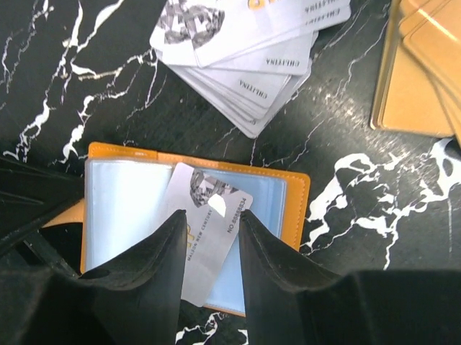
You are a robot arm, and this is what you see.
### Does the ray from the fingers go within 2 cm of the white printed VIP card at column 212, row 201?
no

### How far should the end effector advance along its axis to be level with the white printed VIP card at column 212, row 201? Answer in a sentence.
Along where the gripper points, the separation between its tips and the white printed VIP card at column 212, row 201 is 1.4 in.

